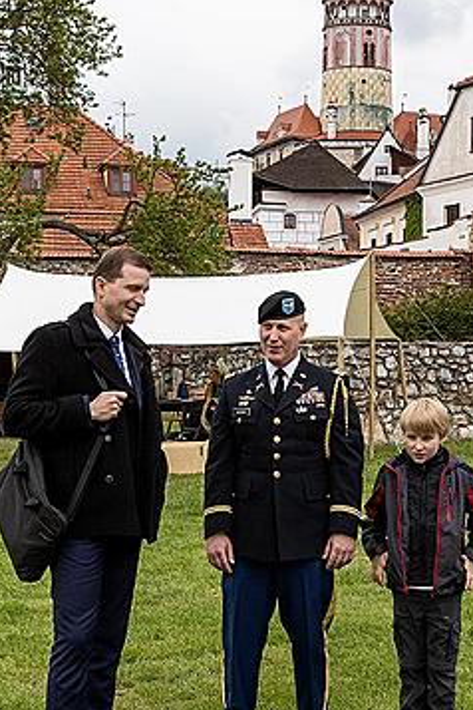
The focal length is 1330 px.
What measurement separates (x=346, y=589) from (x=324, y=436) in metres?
3.68

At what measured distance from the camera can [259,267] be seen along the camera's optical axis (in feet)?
95.3

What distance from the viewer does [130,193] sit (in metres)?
35.8

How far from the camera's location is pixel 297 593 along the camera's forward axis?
5.14 meters

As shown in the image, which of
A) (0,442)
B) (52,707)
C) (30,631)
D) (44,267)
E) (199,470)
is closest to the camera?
(52,707)

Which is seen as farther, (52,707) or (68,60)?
(68,60)

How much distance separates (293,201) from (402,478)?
6466 cm

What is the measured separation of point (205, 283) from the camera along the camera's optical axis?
16072mm

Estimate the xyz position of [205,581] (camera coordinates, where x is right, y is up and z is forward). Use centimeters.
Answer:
(-20, -150, 880)

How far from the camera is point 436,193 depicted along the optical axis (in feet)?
134

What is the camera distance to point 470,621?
7494 millimetres

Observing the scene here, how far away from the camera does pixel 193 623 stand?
24.7 feet

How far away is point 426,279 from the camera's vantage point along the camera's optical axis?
94.1 ft

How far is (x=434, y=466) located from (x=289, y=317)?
0.84m

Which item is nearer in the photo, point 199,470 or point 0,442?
point 199,470

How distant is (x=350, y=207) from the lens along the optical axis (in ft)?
229

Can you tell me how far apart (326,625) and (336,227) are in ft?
188

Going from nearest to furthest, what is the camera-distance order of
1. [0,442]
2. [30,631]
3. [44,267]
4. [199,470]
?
[30,631] → [199,470] → [0,442] → [44,267]

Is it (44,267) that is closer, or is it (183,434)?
(183,434)

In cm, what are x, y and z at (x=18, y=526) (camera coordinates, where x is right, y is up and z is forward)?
(-74, -58, 455)

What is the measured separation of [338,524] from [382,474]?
1.20 feet

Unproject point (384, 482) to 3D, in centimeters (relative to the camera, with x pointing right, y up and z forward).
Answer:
(59, -51, 529)

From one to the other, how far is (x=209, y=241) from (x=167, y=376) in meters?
2.45
